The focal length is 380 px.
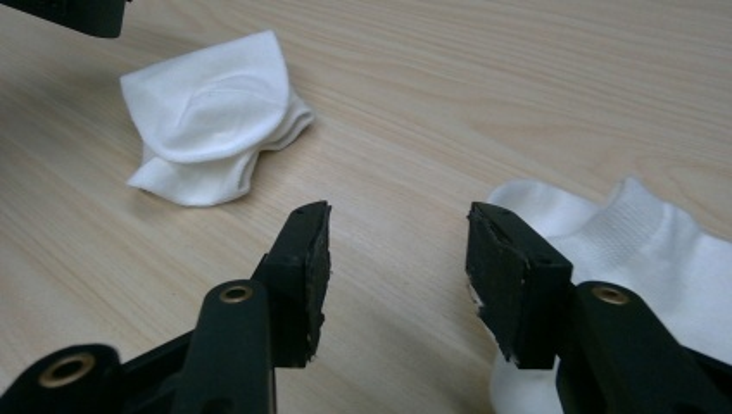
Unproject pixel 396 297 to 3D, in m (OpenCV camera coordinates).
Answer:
(0.012, 0.034, 0.142)

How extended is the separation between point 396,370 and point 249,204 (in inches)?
3.77

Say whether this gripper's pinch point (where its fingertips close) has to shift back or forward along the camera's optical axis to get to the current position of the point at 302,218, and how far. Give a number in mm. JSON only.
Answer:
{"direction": "back", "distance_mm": 20}

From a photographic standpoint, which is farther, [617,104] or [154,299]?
[617,104]

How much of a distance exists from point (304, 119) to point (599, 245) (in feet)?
0.465

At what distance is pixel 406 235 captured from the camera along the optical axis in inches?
6.21

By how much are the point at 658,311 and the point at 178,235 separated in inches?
7.14

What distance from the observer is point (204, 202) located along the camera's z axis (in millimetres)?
170

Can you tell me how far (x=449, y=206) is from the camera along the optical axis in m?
0.165

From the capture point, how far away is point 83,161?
0.194 meters

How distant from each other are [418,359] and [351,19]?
8.87 inches

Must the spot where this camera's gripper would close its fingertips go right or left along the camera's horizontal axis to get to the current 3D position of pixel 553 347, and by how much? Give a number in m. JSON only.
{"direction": "right", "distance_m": 0.028}

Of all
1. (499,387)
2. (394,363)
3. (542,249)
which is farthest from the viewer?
(394,363)

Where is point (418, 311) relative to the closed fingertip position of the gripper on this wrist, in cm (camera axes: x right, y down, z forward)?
(1.1, 3.2, 2.6)

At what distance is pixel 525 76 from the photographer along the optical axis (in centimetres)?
21.3

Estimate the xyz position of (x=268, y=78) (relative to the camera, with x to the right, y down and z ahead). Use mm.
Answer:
(-48, -64, 187)

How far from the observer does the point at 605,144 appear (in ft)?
0.593

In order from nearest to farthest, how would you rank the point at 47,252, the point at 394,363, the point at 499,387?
the point at 499,387 → the point at 394,363 → the point at 47,252

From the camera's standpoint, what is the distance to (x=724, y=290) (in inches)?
4.64

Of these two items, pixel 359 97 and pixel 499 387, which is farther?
pixel 359 97

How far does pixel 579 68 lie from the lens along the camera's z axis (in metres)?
0.215

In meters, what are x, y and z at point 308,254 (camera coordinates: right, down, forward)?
(-0.011, 0.010, 0.076)

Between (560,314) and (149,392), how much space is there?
74mm

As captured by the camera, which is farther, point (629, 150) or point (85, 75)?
point (85, 75)

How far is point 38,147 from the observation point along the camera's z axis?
7.95 inches

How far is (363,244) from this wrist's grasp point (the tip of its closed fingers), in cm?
4.6

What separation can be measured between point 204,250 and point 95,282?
1.76 inches
